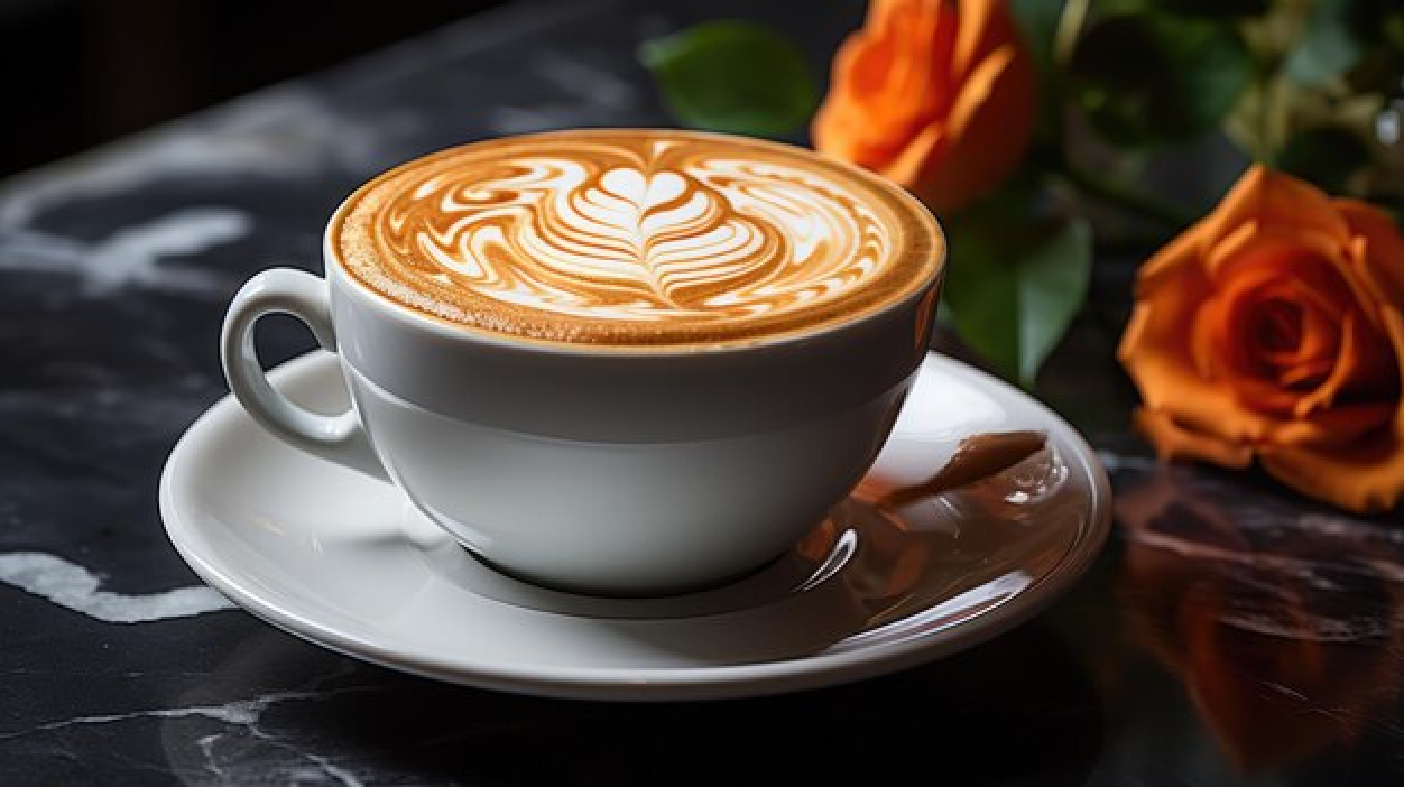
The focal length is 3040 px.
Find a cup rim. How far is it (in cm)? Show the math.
Location: (629, 350)
Opposite edges: (328, 274), (947, 261)
Size in pixels = sqrt((947 - 328)^2 + (274 - 261)^2) = 619 px
Real size: about 10.1 cm
Distance = focal length * real size / size in pixels = 3040 * 10.1 / 619 = 49.6 cm
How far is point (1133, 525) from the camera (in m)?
0.57
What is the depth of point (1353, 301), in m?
0.57
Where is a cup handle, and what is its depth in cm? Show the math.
Location: (259, 386)
Opposite edges: (250, 279), (366, 474)
Size in pixels = sqrt((366 - 250)^2 + (474 - 279)^2) = 227 px
Real size: about 3.9 cm
Distance = focal length * real size / size in pixels = 3040 * 3.9 / 227 = 52.2 cm
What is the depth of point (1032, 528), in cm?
52.7
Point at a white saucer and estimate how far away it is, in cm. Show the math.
Location: (647, 649)
Opposite edges: (189, 561), (1091, 561)
Size in pixels = 1091 - 189 = 902 px
Real size: about 15.1 cm
Distance = focal length * real size / size in pixels = 3040 * 15.1 / 902 = 50.9 cm
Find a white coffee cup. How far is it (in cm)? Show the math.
Location: (593, 427)
Opposite edges: (236, 393), (875, 454)
Size in pixels = sqrt((875 - 236)^2 + (454 - 393)^2) = 642 px
Real size: about 10.2 cm
Distance = focal length * real size / size in pixels = 3040 * 10.2 / 642 = 48.3 cm
